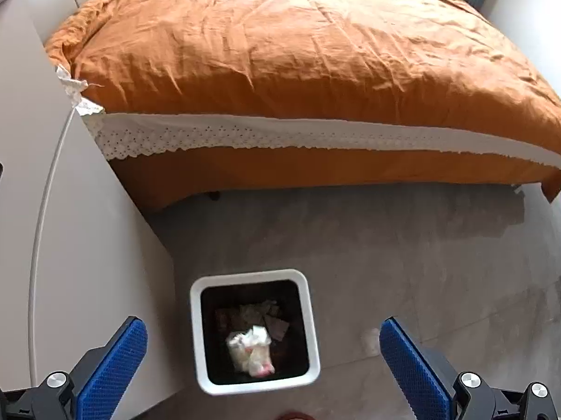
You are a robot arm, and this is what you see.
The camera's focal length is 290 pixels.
> how wide would u say the white square bin at 211,293 is
207 mm
> What's the depth to the white square bin at 211,293?
531 mm
